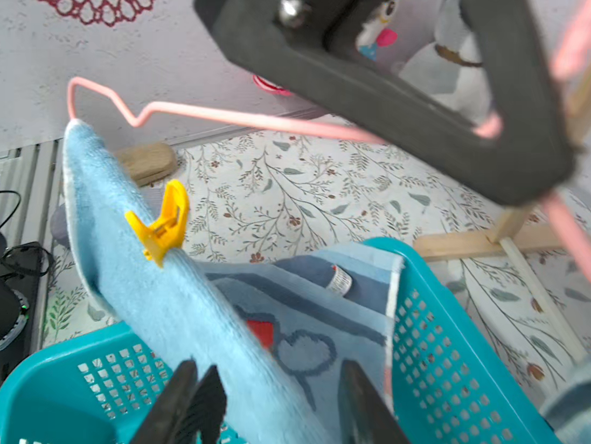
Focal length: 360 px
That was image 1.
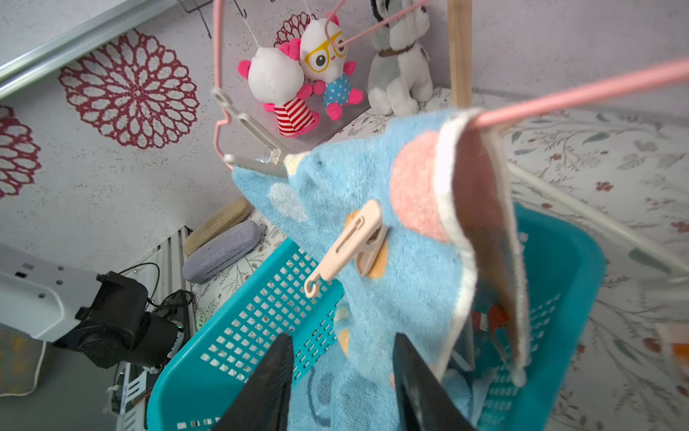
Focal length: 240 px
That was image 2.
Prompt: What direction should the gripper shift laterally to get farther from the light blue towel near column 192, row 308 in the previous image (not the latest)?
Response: right

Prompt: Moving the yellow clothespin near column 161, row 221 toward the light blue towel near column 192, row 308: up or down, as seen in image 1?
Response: down

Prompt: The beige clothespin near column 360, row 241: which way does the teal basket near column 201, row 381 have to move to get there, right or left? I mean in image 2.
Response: right

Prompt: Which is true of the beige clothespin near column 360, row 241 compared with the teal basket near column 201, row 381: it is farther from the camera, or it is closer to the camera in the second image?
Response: closer

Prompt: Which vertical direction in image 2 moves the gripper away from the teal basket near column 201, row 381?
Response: up

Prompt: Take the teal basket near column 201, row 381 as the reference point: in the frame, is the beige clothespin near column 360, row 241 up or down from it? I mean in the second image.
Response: up

